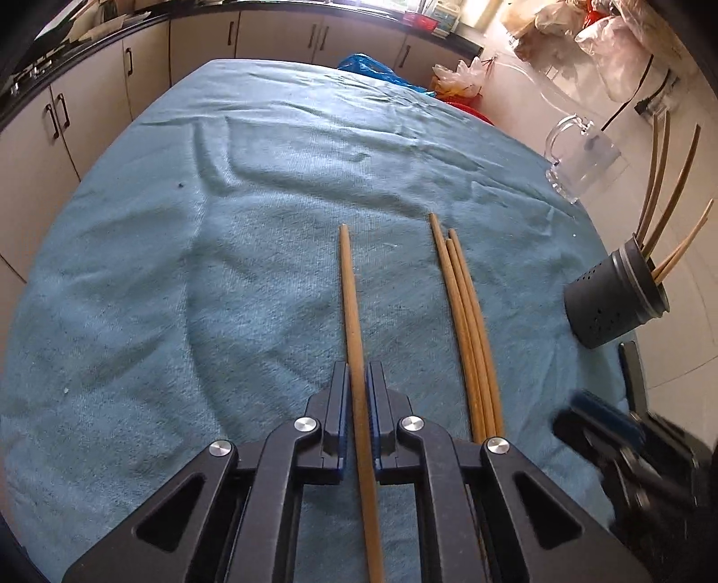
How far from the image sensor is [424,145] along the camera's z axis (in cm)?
25.0

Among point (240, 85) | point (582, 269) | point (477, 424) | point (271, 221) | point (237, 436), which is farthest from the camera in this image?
point (582, 269)

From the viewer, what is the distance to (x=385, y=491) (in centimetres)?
10.7

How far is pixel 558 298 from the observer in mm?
213

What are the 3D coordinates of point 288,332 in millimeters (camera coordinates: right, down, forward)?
(-33, 16, 130)

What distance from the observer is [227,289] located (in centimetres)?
12.9

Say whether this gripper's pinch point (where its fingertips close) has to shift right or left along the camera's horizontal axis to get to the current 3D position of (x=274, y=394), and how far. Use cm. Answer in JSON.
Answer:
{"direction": "left", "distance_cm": 3.6}

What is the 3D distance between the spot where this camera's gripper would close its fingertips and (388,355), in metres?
0.020

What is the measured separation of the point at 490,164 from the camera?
0.940 ft

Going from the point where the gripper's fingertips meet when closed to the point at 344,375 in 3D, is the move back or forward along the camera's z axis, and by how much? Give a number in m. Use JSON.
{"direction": "back", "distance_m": 0.021}

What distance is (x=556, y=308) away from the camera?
0.205 metres

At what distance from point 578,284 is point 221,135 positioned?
35.1 centimetres

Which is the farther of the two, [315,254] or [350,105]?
[350,105]

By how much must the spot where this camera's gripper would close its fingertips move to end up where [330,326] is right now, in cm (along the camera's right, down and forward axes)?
(-1.3, -2.1, 0.7)

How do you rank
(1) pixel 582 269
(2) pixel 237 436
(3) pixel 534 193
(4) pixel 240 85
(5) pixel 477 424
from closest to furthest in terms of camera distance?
1. (2) pixel 237 436
2. (5) pixel 477 424
3. (4) pixel 240 85
4. (1) pixel 582 269
5. (3) pixel 534 193

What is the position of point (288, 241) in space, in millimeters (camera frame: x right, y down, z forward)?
(-39, -33, 152)

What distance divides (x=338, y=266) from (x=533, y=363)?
0.511 feet

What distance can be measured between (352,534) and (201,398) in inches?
3.72

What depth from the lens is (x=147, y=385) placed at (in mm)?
96

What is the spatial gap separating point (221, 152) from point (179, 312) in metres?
0.131

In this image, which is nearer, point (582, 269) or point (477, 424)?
point (477, 424)

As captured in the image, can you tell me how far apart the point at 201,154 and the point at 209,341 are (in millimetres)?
147

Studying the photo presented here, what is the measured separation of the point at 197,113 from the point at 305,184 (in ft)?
0.509

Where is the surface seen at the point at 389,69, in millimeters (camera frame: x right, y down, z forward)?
(93, -648, 575)

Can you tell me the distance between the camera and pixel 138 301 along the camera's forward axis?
110 millimetres

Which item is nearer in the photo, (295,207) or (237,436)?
(237,436)

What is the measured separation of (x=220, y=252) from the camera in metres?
0.136
